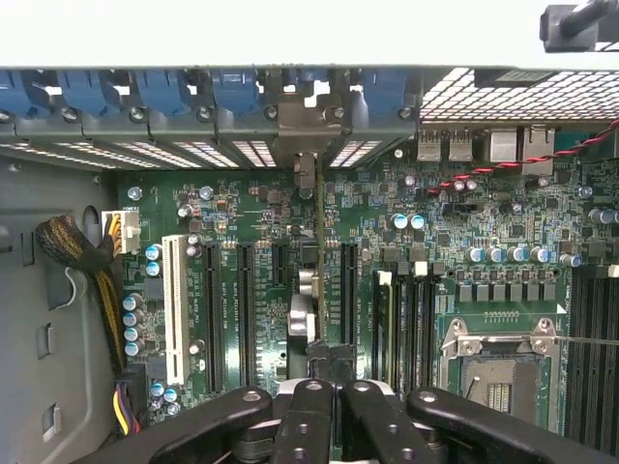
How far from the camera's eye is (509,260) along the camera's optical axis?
0.763 ft

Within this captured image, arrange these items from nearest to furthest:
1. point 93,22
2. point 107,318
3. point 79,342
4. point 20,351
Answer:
point 93,22, point 20,351, point 79,342, point 107,318

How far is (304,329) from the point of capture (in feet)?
0.507

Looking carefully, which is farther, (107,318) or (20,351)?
(107,318)

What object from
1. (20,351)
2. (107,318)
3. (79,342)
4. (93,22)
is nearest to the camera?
(93,22)

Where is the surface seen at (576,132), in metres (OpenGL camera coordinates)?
(0.152, 0.059, -0.213)

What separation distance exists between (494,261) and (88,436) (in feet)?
0.813

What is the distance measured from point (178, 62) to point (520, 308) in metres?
0.238

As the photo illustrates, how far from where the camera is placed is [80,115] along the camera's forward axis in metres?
0.114

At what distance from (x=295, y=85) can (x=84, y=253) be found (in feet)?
0.383

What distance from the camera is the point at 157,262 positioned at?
0.221 m

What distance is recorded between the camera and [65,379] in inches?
7.25

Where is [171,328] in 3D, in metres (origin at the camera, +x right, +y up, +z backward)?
(-0.078, -0.052, -0.217)

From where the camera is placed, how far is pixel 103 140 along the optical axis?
124 mm

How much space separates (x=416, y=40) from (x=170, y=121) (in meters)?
0.075

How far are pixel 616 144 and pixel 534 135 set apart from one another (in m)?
0.050

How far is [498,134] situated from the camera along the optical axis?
19.9 centimetres

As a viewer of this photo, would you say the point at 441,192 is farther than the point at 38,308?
Yes

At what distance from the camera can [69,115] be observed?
112 millimetres

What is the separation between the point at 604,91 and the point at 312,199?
0.142m

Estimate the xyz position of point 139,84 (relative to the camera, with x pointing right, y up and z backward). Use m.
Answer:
(-0.045, 0.041, -0.100)

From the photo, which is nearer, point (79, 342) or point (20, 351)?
point (20, 351)

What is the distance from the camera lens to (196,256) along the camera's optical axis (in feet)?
0.735
